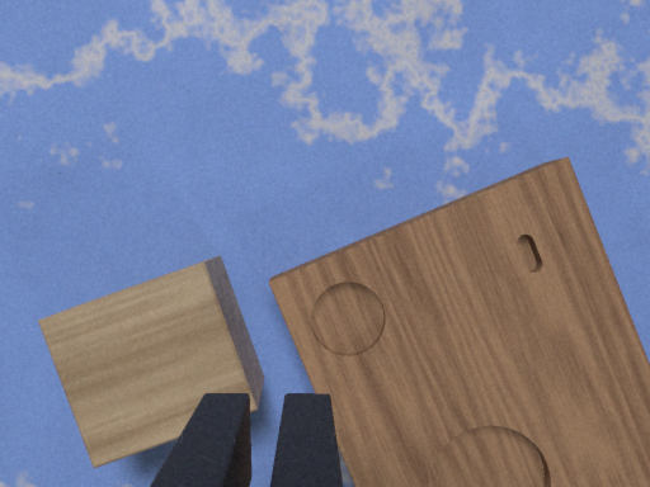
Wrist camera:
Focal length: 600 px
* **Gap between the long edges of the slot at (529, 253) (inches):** 0.2
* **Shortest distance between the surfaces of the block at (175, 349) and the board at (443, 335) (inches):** 0.5
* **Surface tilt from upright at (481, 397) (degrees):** 90
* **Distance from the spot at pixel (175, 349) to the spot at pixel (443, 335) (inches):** 3.1
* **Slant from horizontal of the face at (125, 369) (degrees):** 0
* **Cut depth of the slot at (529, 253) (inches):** 0.2
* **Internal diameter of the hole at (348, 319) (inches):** 0.9
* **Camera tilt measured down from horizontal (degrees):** 87
